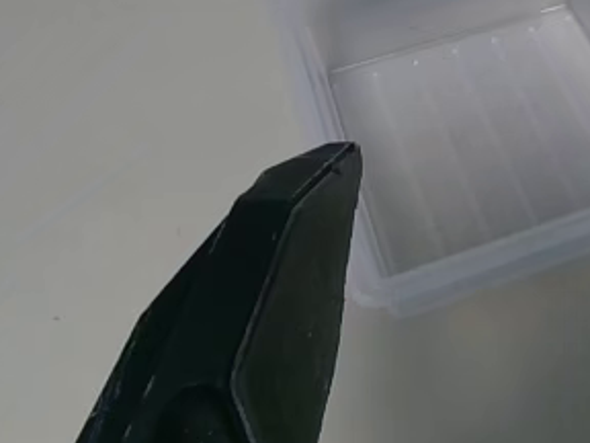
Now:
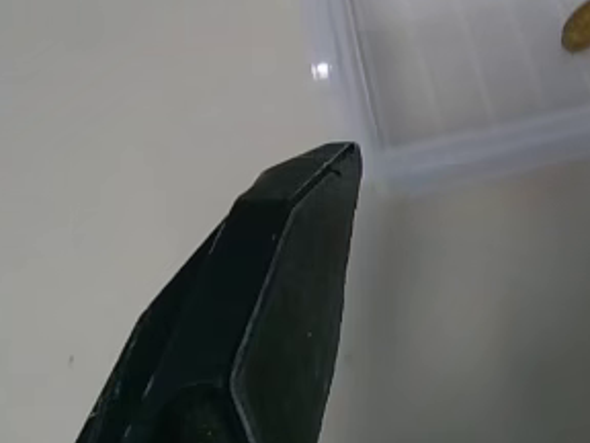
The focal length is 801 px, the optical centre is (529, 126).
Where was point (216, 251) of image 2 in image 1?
on the gripper
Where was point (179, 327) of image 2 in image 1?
on the gripper
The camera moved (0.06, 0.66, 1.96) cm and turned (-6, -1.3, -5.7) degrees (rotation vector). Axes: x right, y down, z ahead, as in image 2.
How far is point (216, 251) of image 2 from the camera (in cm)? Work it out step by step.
Same point in image 1: it moves with the camera, so can't triangulate
Depth by eye ~ 9.4 cm
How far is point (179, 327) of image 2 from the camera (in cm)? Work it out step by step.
Same point in image 1: it moves with the camera, so can't triangulate
Depth by eye ~ 8.4 cm
